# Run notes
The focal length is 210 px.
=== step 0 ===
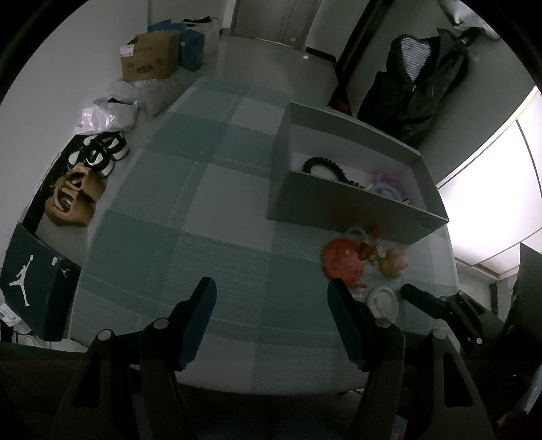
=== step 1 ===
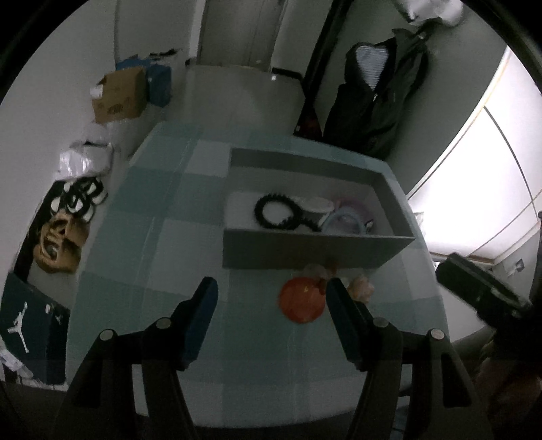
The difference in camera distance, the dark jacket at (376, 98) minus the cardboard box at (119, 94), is -214 mm.
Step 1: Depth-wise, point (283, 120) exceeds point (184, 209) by 996 mm.
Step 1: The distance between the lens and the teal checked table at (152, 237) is 178 mm.
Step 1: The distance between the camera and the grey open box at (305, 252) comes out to 165 mm.
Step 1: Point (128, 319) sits 132 mm from the camera.
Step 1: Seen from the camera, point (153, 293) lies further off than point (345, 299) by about 60 mm.
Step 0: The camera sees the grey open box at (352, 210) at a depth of 156 mm.
